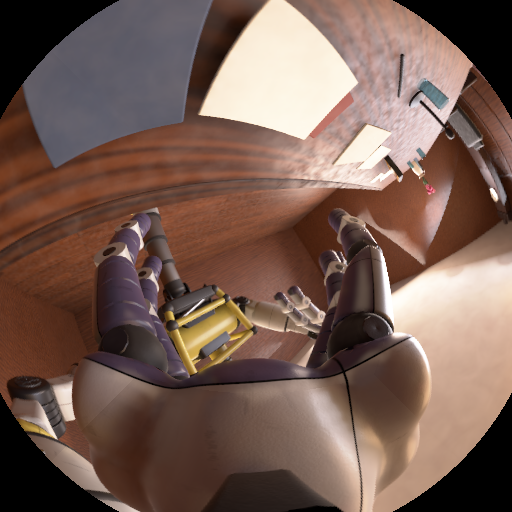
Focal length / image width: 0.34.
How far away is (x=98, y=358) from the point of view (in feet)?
0.101

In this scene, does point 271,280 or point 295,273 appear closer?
point 271,280

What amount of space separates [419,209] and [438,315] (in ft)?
8.119

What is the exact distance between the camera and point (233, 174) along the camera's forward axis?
0.359 meters

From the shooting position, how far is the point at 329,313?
0.137 m

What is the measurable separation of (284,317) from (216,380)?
96.7 centimetres

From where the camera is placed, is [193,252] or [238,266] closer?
[193,252]

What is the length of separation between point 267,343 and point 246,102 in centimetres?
392.8

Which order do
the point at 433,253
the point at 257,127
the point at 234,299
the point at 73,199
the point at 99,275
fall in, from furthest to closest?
the point at 433,253
the point at 234,299
the point at 257,127
the point at 73,199
the point at 99,275

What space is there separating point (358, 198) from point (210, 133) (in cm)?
461.2

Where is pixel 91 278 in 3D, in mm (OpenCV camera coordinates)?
(-2065, 282, 1493)

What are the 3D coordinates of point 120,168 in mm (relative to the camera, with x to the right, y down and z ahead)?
(-196, -126, 177)

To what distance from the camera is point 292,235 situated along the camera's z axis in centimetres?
544.9

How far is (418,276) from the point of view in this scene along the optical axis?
289.9 centimetres

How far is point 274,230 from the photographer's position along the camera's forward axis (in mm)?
4728

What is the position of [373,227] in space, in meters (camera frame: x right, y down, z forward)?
(2.980, -0.723, 3.706)

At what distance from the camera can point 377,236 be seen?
3692mm

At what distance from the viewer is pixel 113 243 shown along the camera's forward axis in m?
0.102

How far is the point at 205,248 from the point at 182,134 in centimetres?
298.4

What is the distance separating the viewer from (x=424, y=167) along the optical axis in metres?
2.212

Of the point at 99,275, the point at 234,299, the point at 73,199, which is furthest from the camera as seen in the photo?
the point at 234,299

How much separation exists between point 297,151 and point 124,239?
1.425 feet

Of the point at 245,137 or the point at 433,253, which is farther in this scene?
the point at 433,253
